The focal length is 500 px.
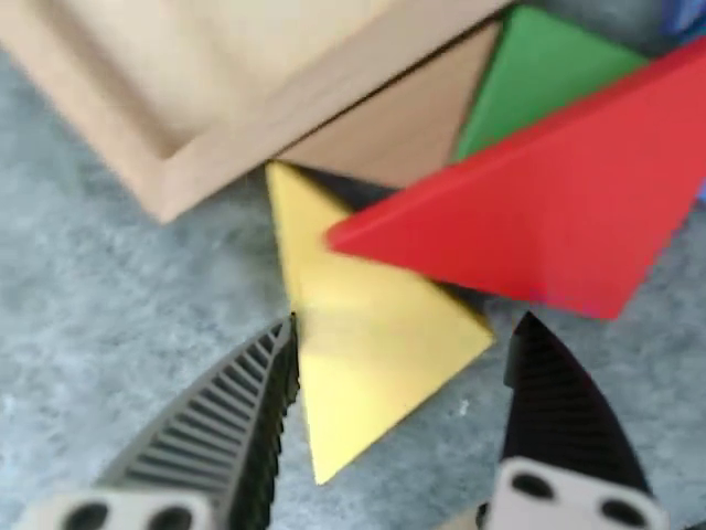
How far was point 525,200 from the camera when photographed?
3.59 inches

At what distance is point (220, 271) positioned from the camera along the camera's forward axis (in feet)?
0.353

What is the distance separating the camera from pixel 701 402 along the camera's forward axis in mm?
136

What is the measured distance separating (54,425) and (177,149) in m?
0.086

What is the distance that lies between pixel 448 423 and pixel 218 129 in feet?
0.321

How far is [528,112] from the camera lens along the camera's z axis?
0.090 meters

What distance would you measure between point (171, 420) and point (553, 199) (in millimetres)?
78

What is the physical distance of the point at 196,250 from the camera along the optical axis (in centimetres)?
10.5

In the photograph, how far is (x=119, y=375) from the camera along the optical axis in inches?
4.84

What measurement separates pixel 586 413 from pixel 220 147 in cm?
7.9

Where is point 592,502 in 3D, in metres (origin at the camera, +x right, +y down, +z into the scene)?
(0.034, 0.033, 0.068)

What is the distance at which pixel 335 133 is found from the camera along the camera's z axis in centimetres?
9.1

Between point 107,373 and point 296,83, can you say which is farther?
point 107,373

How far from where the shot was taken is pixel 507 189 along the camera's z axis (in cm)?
9.0

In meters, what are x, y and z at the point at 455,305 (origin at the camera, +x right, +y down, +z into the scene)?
(0.025, 0.010, 0.111)

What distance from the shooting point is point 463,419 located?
13.7 cm

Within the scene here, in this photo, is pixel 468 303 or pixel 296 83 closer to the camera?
pixel 296 83

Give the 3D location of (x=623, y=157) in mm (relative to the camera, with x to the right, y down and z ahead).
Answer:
(49, -18, 87)

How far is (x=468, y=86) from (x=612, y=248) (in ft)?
0.139

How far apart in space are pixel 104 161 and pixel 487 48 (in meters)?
0.073

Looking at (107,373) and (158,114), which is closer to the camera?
(158,114)
